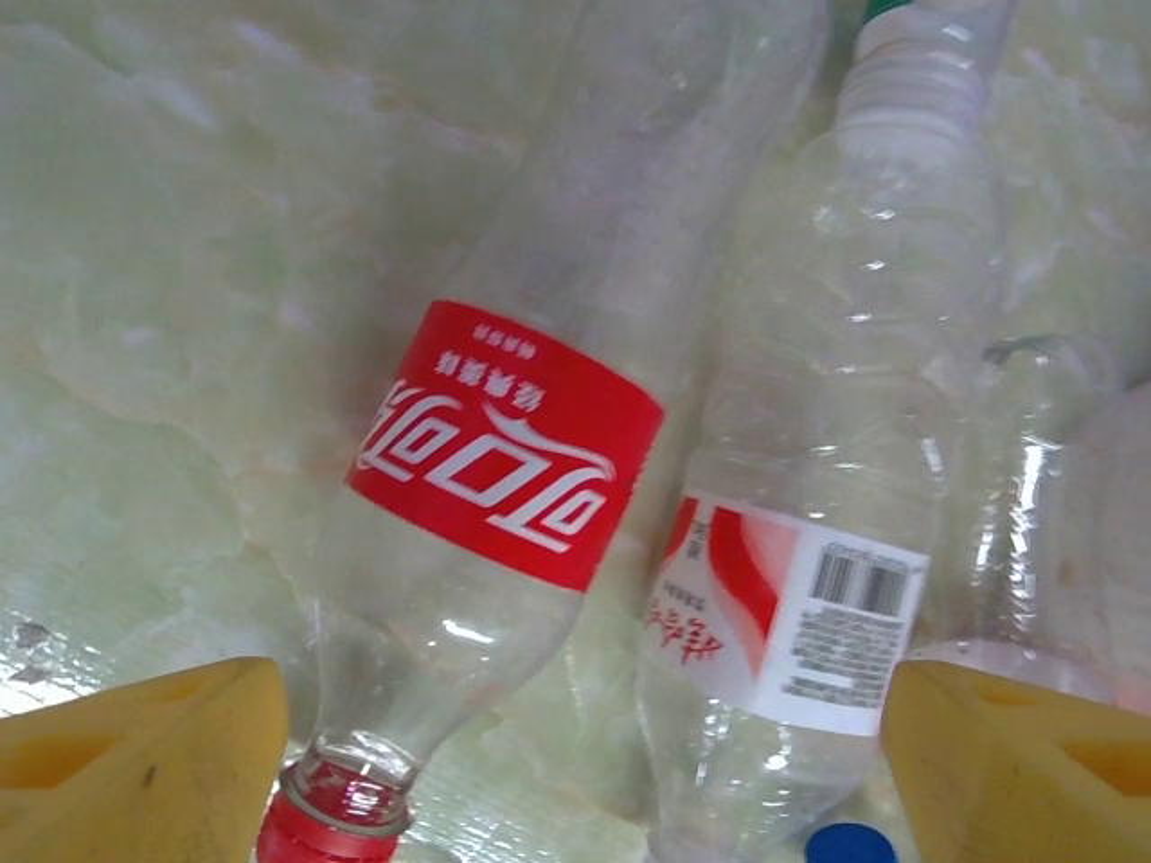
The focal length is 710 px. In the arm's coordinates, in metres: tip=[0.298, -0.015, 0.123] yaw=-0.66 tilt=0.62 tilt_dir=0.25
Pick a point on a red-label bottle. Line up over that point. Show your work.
Red-label bottle: pixel (504, 450)
Spot straight below the gripper: (488, 574)
Offset right in the picture: about 0.004 m
Offset up in the picture: about 0.024 m
Picture right, in the arm's axes = (cos(yaw), sin(yaw)) = (cos(-0.66), sin(-0.66)) = (0.790, -0.613)
Picture up, in the arm's axes = (-sin(yaw), cos(yaw)) = (0.613, 0.790)
Move = offset right * picture right + offset up * picture up = 0.004 * (0.790, -0.613) + 0.024 * (0.613, 0.790) = (0.018, 0.017) m
New position = tip + move = (0.298, -0.015) + (0.018, 0.017) = (0.316, 0.002) m
Distance to move = sqrt(0.018^2 + 0.017^2) = 0.025 m
Lined up before moving (within 0.02 m)? 0.025 >= 0.02, so no
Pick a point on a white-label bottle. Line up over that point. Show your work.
White-label bottle: pixel (801, 603)
Spot straight below the gripper: (488, 574)
Offset right in the picture: about 0.079 m
Offset up in the picture: about -0.014 m
Picture right, in the arm's axes = (cos(yaw), sin(yaw)) = (cos(-0.66), sin(-0.66)) = (0.790, -0.613)
Picture up, in the arm's axes = (-sin(yaw), cos(yaw)) = (0.613, 0.790)
Move = offset right * picture right + offset up * picture up = 0.079 * (0.790, -0.613) + (-0.014) * (0.613, 0.790) = (0.054, -0.059) m
New position = tip + move = (0.298, -0.015) + (0.054, -0.059) = (0.352, -0.074) m
Distance to move = sqrt(0.054^2 + (-0.059)^2) = 0.080 m
Lined up before moving (within 0.02 m)? 0.080 >= 0.02, so no
